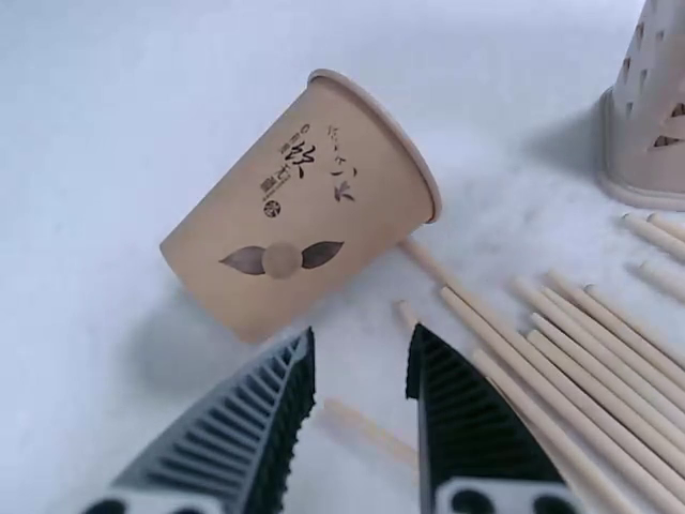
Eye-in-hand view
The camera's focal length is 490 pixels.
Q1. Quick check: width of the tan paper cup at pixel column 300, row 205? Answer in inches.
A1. approx. 2.1in

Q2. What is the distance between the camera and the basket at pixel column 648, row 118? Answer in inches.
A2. approx. 6.0in

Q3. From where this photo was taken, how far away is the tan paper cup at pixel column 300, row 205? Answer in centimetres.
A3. approx. 14.1cm

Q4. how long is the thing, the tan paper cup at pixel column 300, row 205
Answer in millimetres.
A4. approx. 77mm

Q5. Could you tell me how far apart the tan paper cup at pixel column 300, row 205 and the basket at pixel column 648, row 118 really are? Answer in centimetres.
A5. approx. 11.3cm

